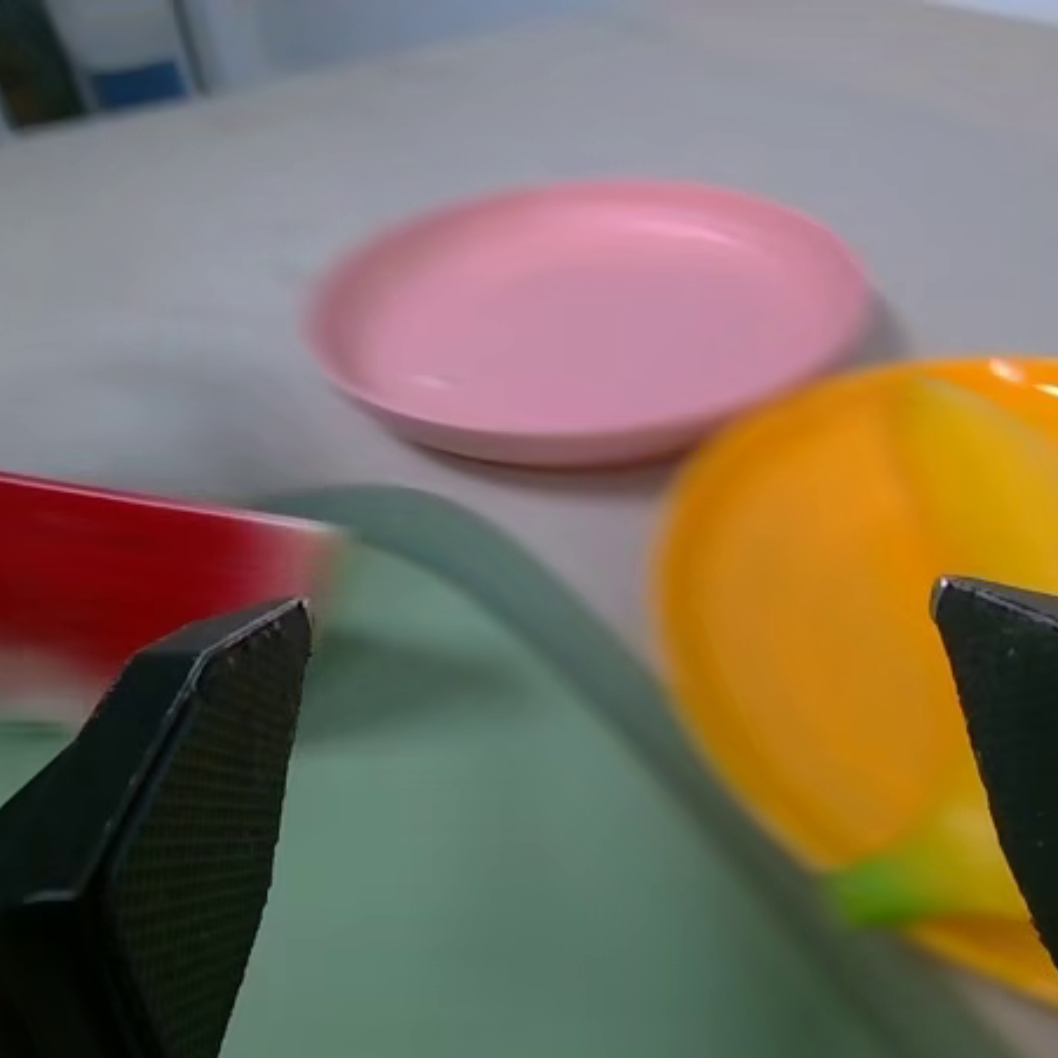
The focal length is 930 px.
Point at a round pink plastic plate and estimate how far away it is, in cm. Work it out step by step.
Position in the image: (566, 322)
Edges: (311, 335), (866, 312)
Size in pixels = sqrt((866 - 311)^2 + (335 - 312)^2) = 555 px
True size ≈ 18.6 cm
Distance = focal length * true size / size in pixels = 930 * 18.6 / 555 = 31.2 cm
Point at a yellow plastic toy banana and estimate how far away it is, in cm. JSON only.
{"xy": [1009, 514], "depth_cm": 22.1}
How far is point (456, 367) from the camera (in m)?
0.328
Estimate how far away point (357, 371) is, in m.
0.321
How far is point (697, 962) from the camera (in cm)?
16.1
